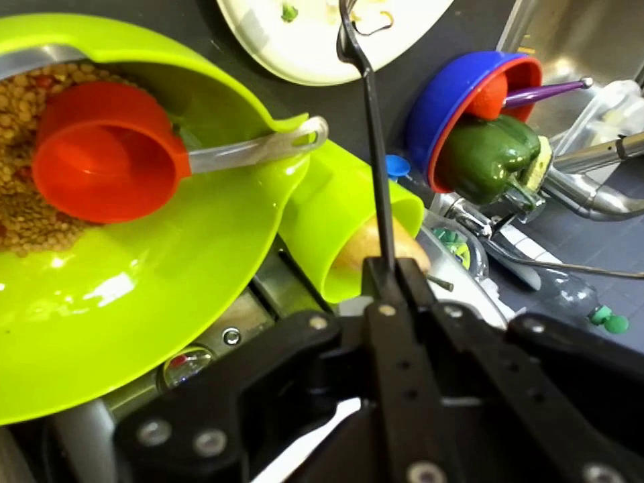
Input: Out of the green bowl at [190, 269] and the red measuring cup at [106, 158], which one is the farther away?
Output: the green bowl
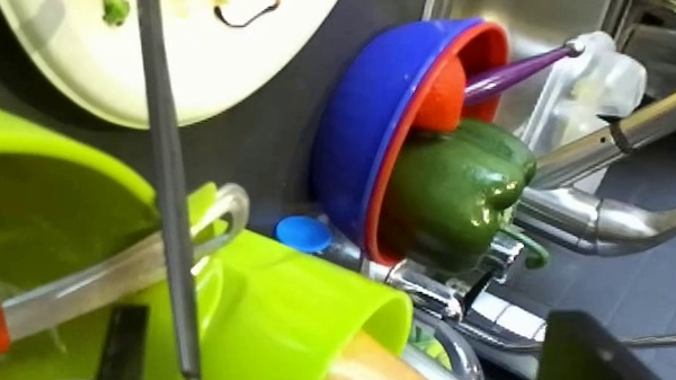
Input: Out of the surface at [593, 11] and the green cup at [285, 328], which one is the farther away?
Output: the surface at [593, 11]
